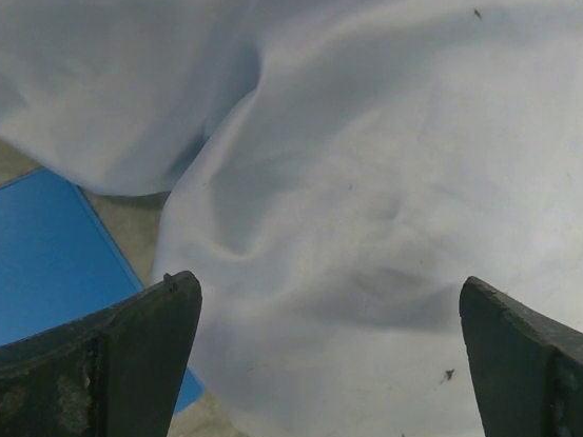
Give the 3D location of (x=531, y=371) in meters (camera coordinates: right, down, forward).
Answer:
(0.048, 0.031, 0.085)

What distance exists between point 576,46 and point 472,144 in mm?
45

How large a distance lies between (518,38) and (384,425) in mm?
159

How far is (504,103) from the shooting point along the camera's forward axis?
0.143 meters

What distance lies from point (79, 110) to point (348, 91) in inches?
5.25

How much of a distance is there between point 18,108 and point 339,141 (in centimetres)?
14.9

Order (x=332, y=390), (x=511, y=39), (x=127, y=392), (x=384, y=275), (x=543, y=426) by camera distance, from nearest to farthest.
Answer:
(x=543, y=426) < (x=127, y=392) < (x=511, y=39) < (x=384, y=275) < (x=332, y=390)

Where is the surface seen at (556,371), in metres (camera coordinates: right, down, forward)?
(0.047, 0.027, 0.075)

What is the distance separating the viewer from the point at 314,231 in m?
0.170

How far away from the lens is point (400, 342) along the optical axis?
17.3 centimetres

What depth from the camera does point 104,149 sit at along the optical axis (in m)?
0.225

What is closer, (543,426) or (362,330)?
(543,426)

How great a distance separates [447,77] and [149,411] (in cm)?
13.0

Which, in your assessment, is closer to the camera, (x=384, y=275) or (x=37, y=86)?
(x=384, y=275)

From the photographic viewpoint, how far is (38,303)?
0.849ft

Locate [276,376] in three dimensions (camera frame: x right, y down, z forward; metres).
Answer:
(-0.006, 0.068, 0.196)

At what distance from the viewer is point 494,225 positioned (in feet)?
0.498

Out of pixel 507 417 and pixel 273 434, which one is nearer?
pixel 507 417

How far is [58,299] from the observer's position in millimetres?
262

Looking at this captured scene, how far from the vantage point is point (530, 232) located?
15.0cm

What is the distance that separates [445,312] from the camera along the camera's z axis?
0.165m

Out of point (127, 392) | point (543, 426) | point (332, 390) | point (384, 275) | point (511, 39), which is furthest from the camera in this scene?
point (332, 390)

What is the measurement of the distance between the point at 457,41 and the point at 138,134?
0.492ft
